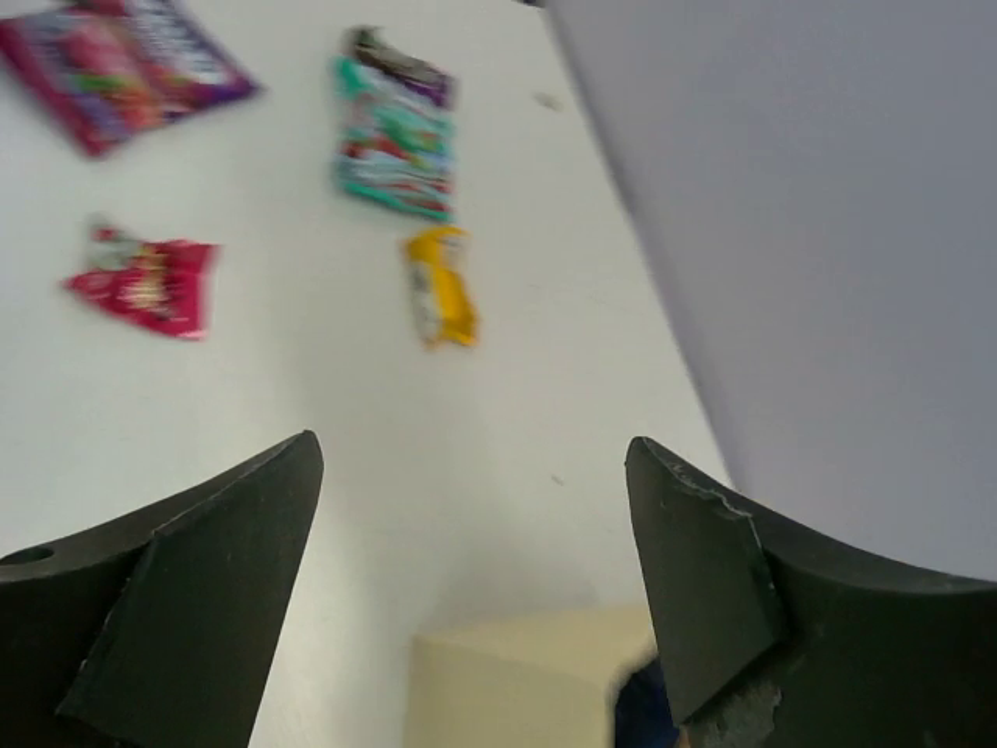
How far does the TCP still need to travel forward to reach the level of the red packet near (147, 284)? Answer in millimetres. 273 millimetres
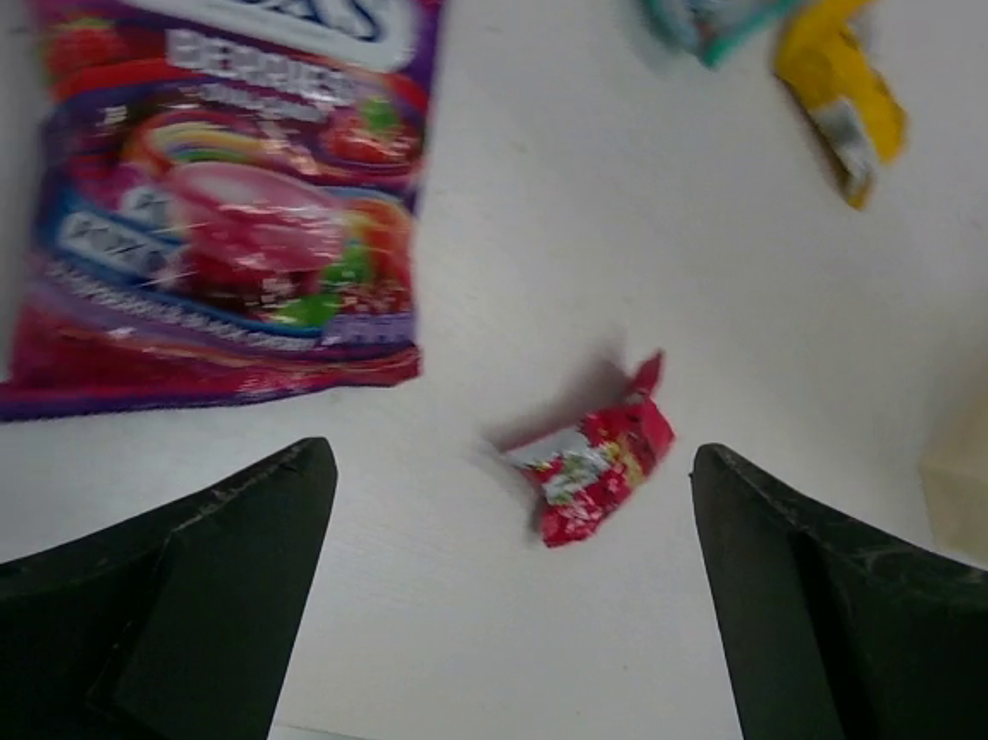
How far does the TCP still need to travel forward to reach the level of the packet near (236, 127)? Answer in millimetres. 101 millimetres
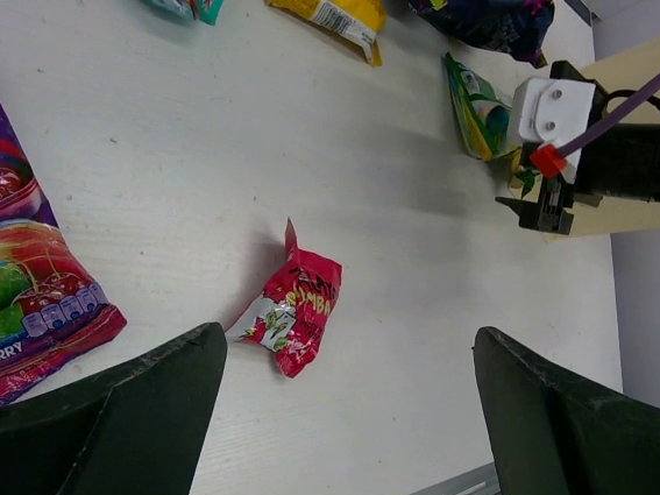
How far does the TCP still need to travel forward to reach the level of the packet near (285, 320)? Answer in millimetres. 94 millimetres
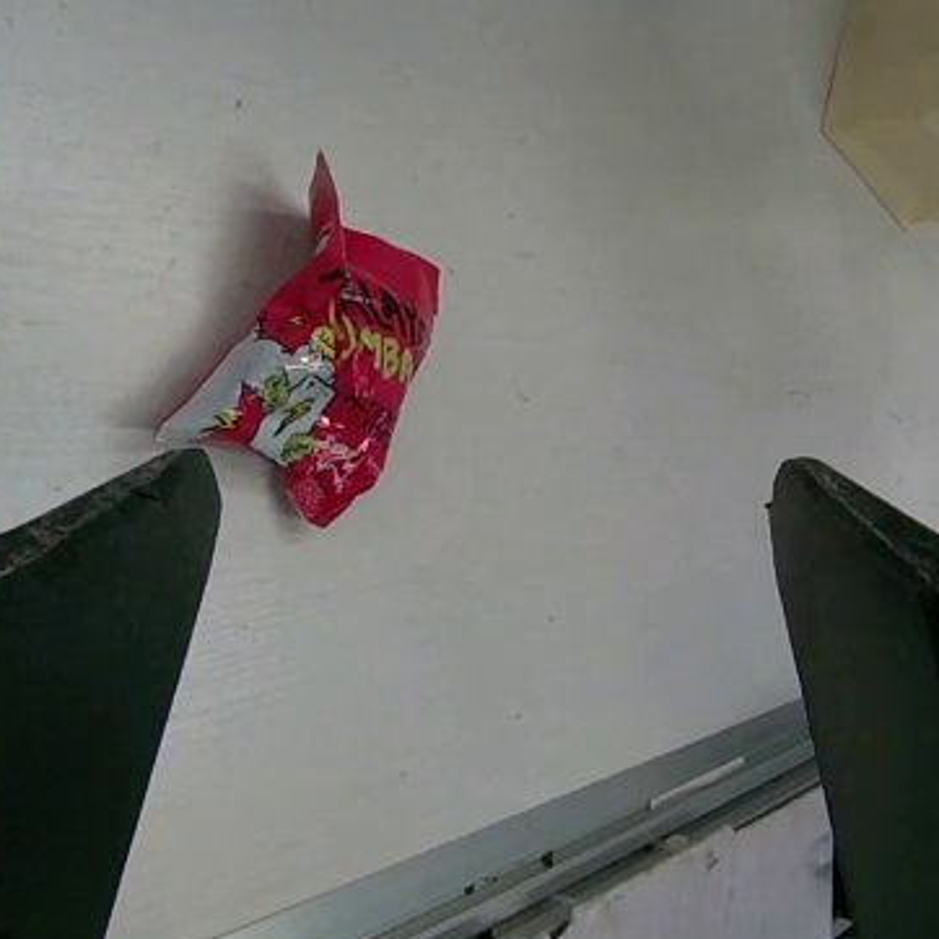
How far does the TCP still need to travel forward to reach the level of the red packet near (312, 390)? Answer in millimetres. 96 millimetres
